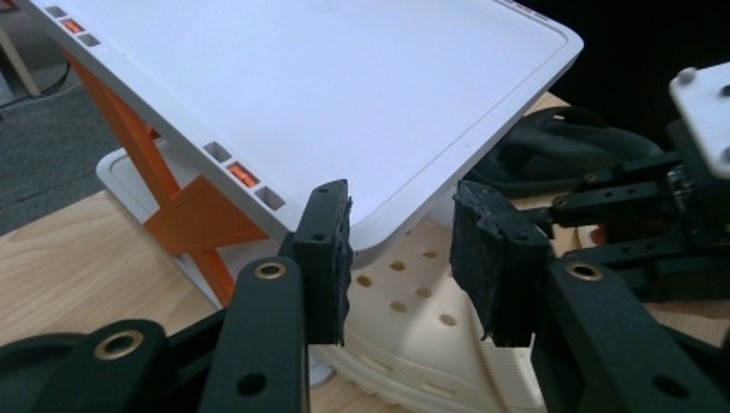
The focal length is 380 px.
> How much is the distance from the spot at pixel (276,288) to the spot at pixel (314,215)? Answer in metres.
roughly 0.022 metres
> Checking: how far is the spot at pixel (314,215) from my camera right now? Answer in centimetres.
It's about 8.5 centimetres away.
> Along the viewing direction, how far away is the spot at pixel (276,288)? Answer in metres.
The camera is 0.068 metres from the spot at pixel (276,288).
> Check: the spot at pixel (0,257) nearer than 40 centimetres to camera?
Yes.
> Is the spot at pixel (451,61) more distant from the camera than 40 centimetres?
No.
